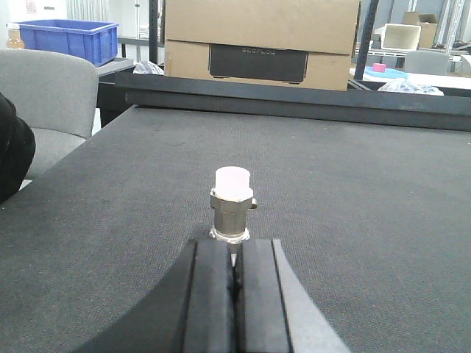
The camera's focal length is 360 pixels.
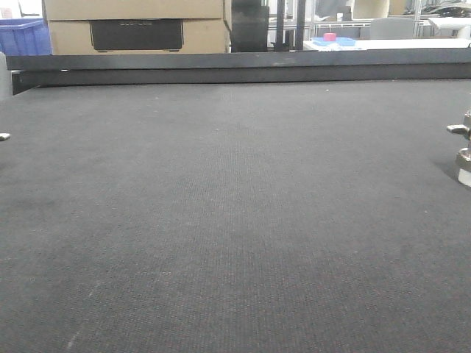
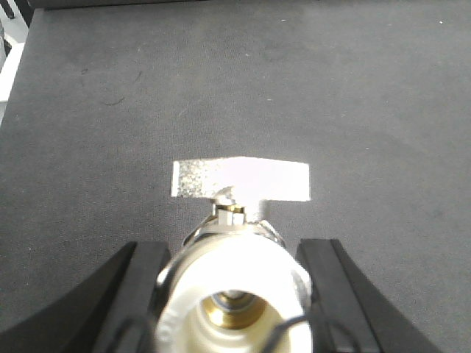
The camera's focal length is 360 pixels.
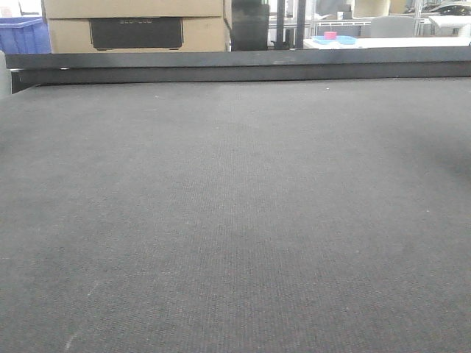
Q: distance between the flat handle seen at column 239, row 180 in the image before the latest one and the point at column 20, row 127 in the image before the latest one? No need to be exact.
23 inches
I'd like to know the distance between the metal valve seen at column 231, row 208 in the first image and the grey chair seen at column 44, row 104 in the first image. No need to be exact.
39 inches
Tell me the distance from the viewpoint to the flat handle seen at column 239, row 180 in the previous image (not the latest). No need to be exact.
5 inches
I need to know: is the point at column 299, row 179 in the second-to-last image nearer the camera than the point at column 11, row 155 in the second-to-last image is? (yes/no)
yes
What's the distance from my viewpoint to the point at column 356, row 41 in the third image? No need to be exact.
28 inches
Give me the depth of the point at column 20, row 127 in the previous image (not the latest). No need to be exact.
24 inches
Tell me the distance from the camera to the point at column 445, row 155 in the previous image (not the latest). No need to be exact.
21 inches
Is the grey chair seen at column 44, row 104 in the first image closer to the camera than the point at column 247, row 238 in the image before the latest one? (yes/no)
no
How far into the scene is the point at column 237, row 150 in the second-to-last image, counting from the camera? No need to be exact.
22 inches
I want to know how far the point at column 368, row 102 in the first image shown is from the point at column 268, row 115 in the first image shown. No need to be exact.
10 inches
